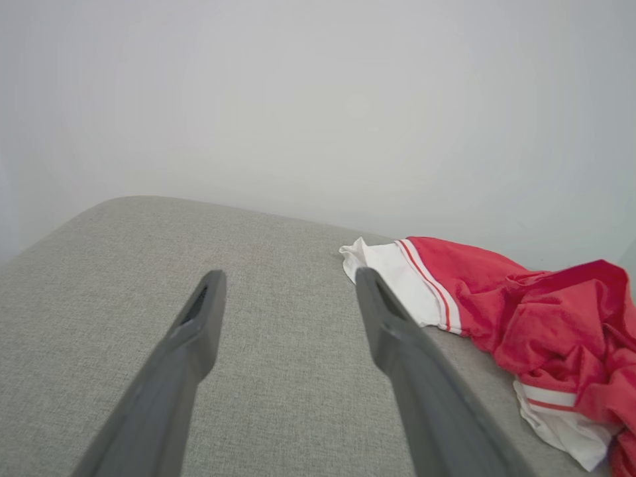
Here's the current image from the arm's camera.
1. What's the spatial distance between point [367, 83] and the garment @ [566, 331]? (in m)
It comes to 0.456 metres.
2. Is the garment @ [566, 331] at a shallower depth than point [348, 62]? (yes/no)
Yes.
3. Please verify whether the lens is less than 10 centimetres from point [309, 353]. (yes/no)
No.
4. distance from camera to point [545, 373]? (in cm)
It's about 26.4 centimetres away.
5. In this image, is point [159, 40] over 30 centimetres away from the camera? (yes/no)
Yes.
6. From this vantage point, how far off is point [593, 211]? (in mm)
Roughly 706 millimetres.
